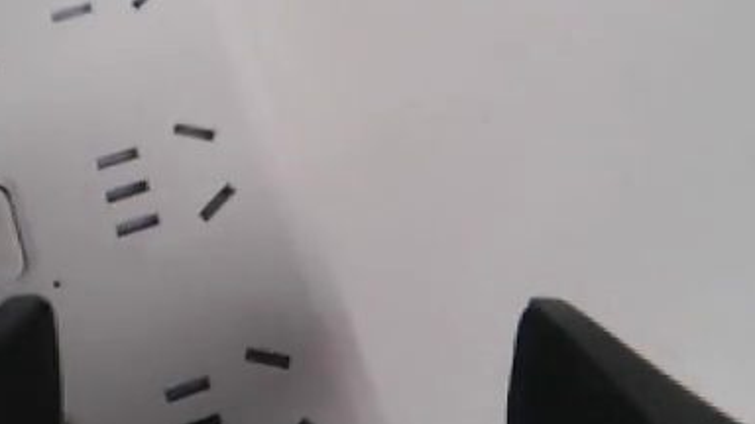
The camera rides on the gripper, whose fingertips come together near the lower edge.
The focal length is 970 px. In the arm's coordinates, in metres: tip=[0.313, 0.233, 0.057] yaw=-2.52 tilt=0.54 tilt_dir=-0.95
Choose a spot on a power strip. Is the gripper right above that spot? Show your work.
Power strip: at (69, 152)
Spot straight below the gripper: (275, 394)
Offset right in the picture ≈ -0.037 m
Offset up in the picture ≈ 0.041 m
Picture right, in the arm's axes = (cos(yaw), sin(yaw)) = (cos(-2.52), sin(-2.52)) = (-0.813, -0.582)
Picture up, in the arm's axes = (-sin(yaw), cos(yaw)) = (0.582, -0.813)
Move = offset right × picture right + offset up × picture up = -0.037 × (-0.813, -0.582) + 0.041 × (0.582, -0.813) = (0.054, -0.012) m
Goal = tip + move = (0.313, 0.233) + (0.054, -0.012) = (0.367, 0.221) m
Length of the move = √(0.054² + (-0.012)²) = 0.055 m
Lined up (within 0.02 m)? 0.055 ≥ 0.02, so no
